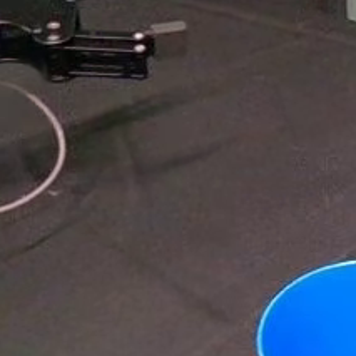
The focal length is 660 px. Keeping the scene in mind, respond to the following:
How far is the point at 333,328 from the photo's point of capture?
20.9 centimetres

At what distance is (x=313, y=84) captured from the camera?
52.8 cm

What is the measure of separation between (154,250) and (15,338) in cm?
8.6

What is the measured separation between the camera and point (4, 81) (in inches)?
25.33

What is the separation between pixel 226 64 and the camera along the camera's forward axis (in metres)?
0.60

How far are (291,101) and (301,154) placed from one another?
0.288ft

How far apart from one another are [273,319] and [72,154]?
0.33 meters

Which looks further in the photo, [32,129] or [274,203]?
[32,129]

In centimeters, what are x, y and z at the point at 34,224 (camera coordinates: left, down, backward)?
(8.5, 2.9, -41.7)

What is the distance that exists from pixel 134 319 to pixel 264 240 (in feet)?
0.28

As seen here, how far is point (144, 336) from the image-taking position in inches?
12.28

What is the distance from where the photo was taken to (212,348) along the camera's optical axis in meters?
0.29

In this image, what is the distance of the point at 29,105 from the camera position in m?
0.58

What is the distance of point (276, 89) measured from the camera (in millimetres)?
534

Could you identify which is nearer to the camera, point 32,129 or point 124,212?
point 124,212

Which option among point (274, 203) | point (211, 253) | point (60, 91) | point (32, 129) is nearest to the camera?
point (211, 253)

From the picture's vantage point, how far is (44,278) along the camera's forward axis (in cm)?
36.8

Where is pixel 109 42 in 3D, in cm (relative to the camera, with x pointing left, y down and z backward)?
(3.3, -6.9, -35.5)

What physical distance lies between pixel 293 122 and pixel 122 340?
23.0cm

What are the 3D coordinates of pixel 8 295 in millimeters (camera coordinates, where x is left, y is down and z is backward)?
(87, 62, -361)

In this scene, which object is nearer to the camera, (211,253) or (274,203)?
(211,253)

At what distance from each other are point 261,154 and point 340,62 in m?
0.17

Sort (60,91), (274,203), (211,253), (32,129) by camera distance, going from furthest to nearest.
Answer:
(60,91) → (32,129) → (274,203) → (211,253)
